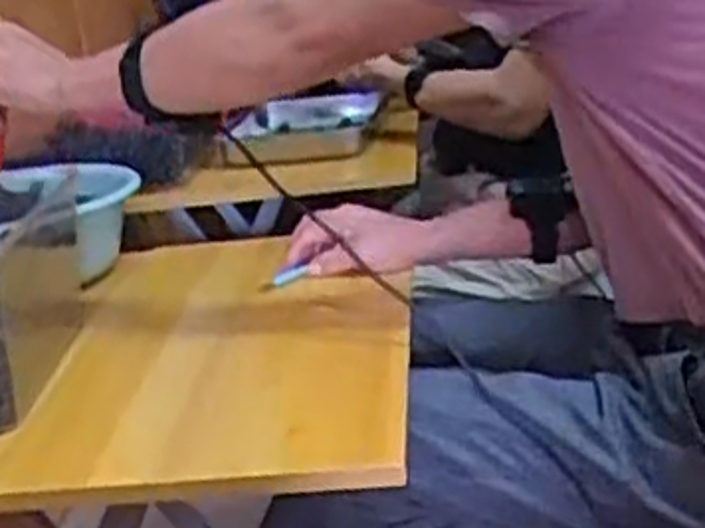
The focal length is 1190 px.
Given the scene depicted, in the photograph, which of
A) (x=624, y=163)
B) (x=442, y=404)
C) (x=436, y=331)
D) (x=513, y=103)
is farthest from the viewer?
(x=513, y=103)

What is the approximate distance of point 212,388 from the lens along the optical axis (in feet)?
3.627

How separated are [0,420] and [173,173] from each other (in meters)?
0.627

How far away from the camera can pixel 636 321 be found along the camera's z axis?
39.92 inches

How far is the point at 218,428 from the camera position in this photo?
3.774 ft

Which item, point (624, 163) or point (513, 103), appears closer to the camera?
point (624, 163)

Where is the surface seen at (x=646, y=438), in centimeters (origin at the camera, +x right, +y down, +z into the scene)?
(22.1, 13.1, 90.0)

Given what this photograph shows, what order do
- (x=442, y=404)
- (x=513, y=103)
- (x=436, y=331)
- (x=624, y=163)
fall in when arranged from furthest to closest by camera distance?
(x=513, y=103), (x=436, y=331), (x=442, y=404), (x=624, y=163)

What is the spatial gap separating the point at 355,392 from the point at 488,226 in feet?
0.684

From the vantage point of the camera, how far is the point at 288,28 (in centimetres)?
85.8

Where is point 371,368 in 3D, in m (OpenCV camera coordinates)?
(0.016, 0.091, 1.035)

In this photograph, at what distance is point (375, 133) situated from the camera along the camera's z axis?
1.698 metres

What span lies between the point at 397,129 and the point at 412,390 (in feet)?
2.395

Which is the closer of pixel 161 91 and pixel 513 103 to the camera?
pixel 161 91

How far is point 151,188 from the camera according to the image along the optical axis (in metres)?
1.493

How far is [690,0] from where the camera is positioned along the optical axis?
2.665ft

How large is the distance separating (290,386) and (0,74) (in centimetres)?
37.4

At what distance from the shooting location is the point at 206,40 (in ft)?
2.835

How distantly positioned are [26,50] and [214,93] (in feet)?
0.606

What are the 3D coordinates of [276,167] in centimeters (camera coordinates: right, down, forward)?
(-10.0, -12.6, 156.2)

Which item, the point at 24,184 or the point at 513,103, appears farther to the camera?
the point at 513,103

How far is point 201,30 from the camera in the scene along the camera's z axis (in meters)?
0.848

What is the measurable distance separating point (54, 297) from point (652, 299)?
0.579 metres
